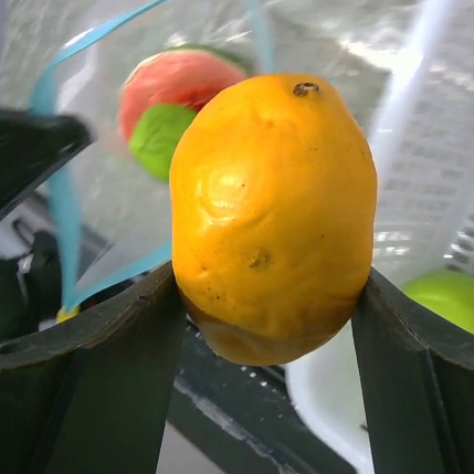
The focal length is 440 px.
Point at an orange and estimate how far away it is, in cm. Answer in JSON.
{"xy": [273, 181], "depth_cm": 9.9}
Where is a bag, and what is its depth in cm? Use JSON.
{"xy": [162, 4], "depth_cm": 42.0}
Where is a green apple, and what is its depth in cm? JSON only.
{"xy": [460, 297], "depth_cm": 23.6}
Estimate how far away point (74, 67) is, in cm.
50.4
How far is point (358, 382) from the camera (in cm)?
27.3
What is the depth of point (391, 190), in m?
0.227
